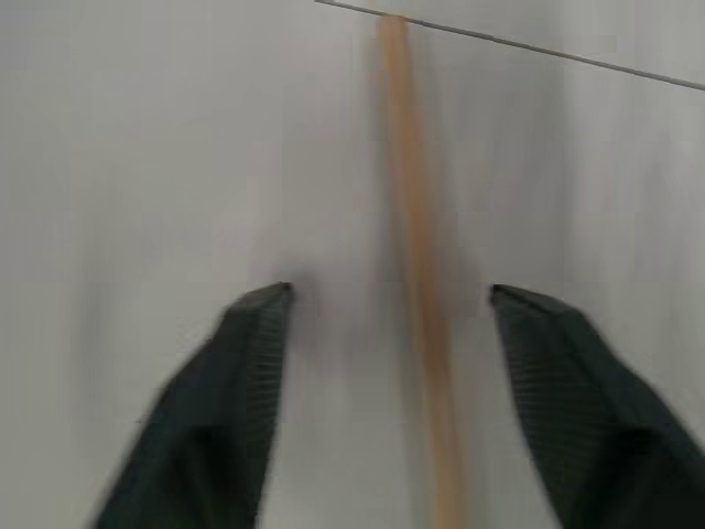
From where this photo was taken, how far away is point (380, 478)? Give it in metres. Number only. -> 0.098
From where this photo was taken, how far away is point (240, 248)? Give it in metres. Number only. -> 0.105
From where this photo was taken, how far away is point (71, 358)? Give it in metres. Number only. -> 0.097
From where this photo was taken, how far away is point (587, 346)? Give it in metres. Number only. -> 0.070
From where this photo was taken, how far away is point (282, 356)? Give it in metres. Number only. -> 0.097
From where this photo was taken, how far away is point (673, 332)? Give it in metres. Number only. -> 0.112
